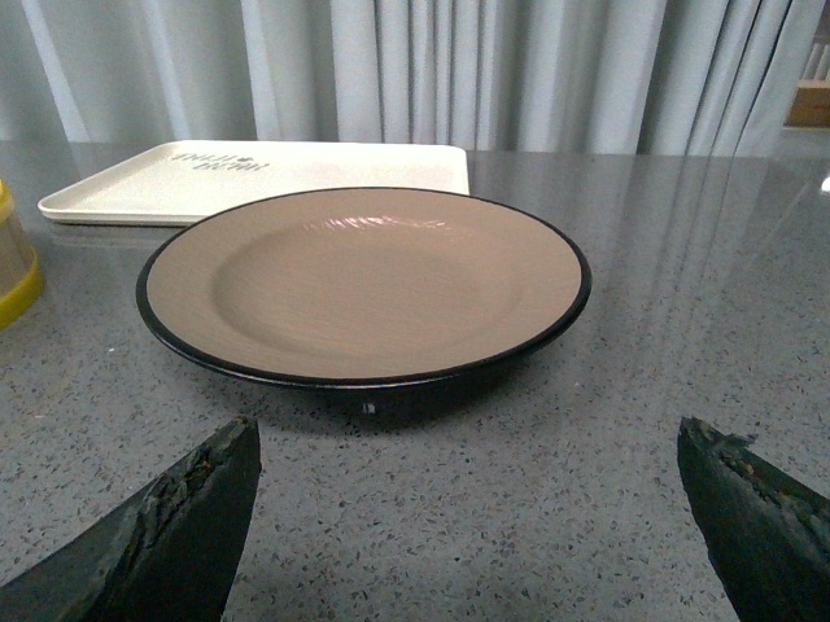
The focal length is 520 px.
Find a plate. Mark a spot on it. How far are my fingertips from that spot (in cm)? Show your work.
Where the fingertips would meet: at (456, 433), depth ≈ 10.0 cm
Plate: at (346, 288), depth ≈ 30.7 cm
Ahead = object depth − fingertip depth = 30.7 − 10.0 = 20.7 cm
Right of the fingertips ≈ -4.9 cm
Down from the fingertips ≈ -4.0 cm
Total distance = √(ahead² + right² + down²) = √(20.7² + (-4.9)² + (-4.0)²) = 21.6 cm
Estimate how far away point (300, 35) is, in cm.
64.8
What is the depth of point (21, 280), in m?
0.315
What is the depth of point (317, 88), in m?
0.689
